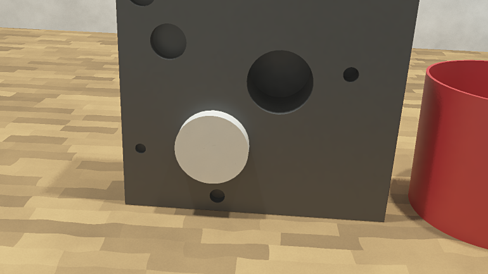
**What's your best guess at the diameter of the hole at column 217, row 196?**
0.4 in.

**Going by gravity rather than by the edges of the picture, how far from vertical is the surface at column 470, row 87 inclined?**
1 degree.

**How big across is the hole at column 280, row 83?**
1.5 in.

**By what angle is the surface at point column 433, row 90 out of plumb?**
1 degree.

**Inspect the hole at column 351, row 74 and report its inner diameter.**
0.3 in.

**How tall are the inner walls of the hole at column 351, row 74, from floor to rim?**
0.4 in.

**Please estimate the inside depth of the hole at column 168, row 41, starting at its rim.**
0.3 in.

